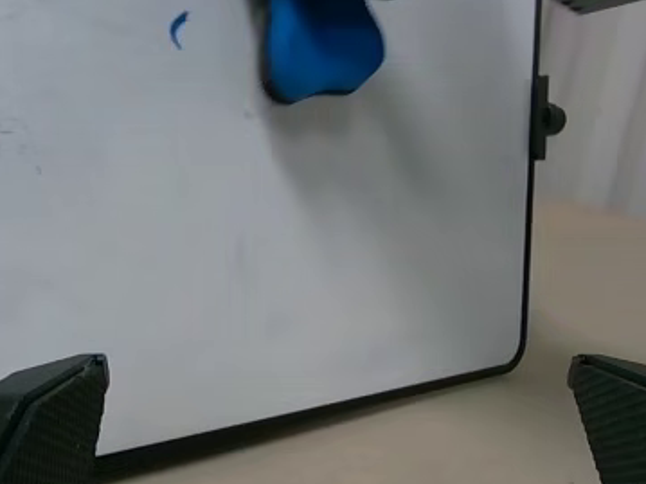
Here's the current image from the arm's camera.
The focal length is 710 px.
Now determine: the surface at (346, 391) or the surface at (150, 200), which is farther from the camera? surface at (346, 391)
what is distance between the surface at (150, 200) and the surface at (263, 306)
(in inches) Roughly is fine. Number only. 2
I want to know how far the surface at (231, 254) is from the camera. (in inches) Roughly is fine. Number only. 8
